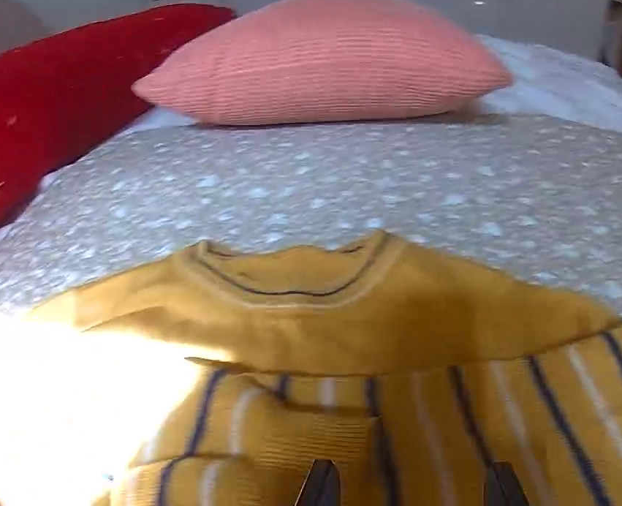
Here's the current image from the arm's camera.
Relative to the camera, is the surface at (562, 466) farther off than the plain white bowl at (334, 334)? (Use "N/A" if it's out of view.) N/A
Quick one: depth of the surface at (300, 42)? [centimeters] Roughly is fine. ~46 centimeters.
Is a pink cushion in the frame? Yep.
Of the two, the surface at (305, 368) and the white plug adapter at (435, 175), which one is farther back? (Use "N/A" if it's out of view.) N/A
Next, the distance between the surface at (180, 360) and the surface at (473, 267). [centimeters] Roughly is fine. ~18 centimeters.
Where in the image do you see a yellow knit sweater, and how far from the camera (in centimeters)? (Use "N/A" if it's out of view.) (461, 436), 17 centimeters
